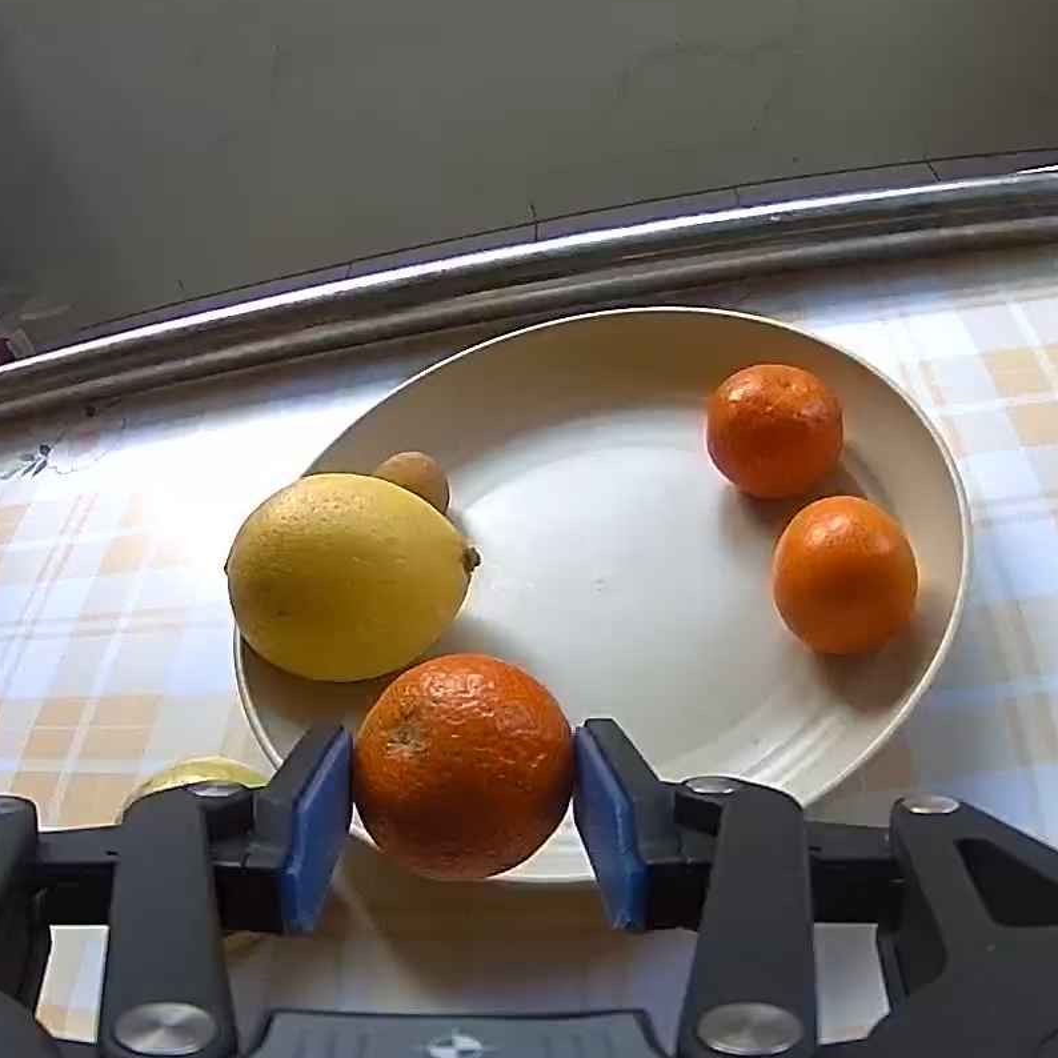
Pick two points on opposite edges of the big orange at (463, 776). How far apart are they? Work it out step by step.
Physical size ≈ 3.2 cm
Edges: (458, 881), (470, 653)
Size in pixels = √((470 − 458)² + (881 − 653)²) = 228 px
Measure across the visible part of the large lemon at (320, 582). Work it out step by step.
Physical size ≈ 6.4 cm
Edges: (231, 605), (472, 545)
Size in pixels = √((472 − 231)² + (605 − 545)²) = 248 px
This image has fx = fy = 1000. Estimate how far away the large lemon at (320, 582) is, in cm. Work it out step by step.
Depth = focal length × physical size ÷ size in pixels = 1000 × 6.4 ÷ 248 = 25.8 cm
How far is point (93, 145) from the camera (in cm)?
139.6
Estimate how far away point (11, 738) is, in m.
0.298
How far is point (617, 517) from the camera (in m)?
0.287
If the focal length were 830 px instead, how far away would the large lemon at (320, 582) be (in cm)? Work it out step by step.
Depth = focal length × physical size ÷ size in pixels = 830 × 6.4 ÷ 248 = 21.4 cm
